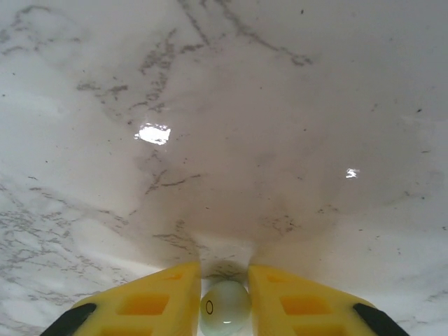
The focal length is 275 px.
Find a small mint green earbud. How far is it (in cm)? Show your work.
Location: (225, 308)
Edge pixels: (200, 308), (250, 308)
Size in pixels = 250 - 200 = 50 px
Physical size ≈ 1.6 cm
Distance = focal length · physical size / size in pixels = 275 · 1.6 / 50 = 8.8 cm
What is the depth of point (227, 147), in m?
0.067
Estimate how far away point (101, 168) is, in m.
0.076
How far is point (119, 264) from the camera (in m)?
0.098
